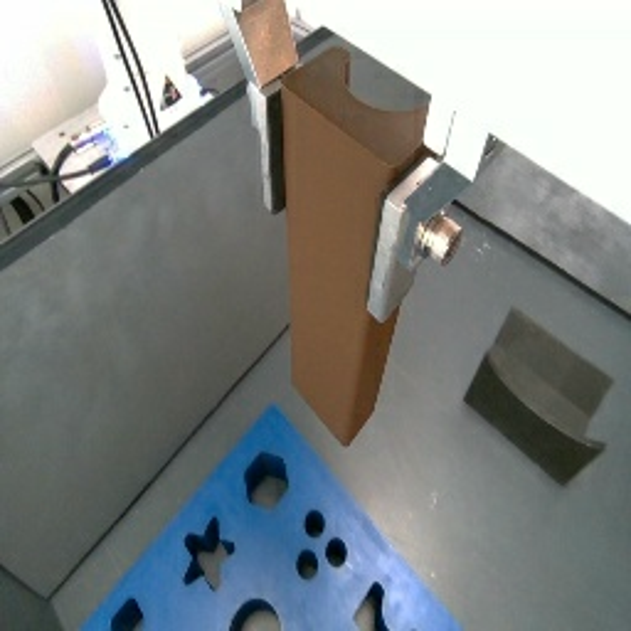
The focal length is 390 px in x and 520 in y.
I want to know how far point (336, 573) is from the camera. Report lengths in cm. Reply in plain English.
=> In this image, the depth of point (336, 573) is roughly 32.7 centimeters.
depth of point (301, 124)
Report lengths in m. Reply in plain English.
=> Point (301, 124) appears at a camera distance of 0.128 meters.
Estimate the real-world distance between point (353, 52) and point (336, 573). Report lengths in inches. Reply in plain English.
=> From point (353, 52) to point (336, 573) it is 20.1 inches.
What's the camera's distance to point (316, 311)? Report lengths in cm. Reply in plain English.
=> Point (316, 311) has a depth from the camera of 18.1 centimeters.
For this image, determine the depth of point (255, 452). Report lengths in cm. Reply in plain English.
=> Point (255, 452) appears at a camera distance of 37.8 centimeters.
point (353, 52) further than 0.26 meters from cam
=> yep
